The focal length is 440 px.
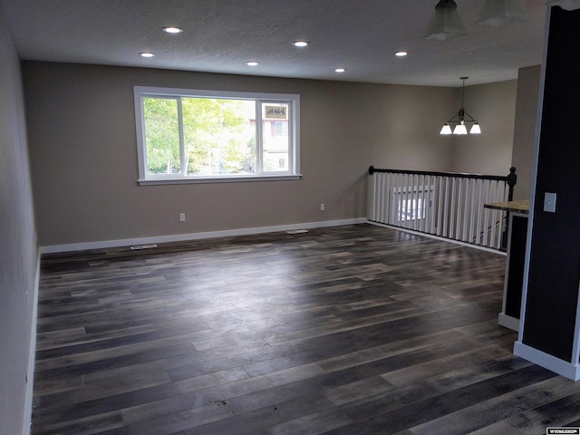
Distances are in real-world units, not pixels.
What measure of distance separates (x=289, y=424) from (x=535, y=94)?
19.9ft

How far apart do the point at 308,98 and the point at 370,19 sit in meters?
3.59

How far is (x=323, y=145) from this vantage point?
7.48m

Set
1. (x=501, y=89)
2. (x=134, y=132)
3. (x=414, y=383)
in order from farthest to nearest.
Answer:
(x=501, y=89) → (x=134, y=132) → (x=414, y=383)

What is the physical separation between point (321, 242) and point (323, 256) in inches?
32.2

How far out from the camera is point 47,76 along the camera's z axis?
5.52 meters

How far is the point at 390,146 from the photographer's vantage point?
26.7 feet

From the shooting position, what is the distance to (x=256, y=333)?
3.29 meters

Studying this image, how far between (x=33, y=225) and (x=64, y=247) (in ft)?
3.72

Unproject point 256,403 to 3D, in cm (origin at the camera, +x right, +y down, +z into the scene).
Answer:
(-19, 103, 240)

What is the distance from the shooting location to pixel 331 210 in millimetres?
7703

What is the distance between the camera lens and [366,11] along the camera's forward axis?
136 inches

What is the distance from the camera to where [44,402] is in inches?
94.7

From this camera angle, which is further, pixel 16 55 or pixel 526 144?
pixel 526 144

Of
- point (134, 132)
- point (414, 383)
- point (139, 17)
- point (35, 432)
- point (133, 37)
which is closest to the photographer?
point (35, 432)

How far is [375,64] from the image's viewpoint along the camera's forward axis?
5855mm

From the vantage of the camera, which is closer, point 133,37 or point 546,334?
point 546,334

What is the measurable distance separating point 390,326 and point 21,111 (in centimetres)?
418

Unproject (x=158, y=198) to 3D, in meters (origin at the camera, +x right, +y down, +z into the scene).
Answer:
(-1.92, -0.27, 6.34)

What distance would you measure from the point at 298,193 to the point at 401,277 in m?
3.10

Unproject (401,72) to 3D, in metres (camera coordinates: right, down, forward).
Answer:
(1.67, -2.17, 6.51)

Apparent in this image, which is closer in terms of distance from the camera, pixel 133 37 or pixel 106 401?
pixel 106 401

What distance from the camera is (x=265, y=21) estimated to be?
373 cm
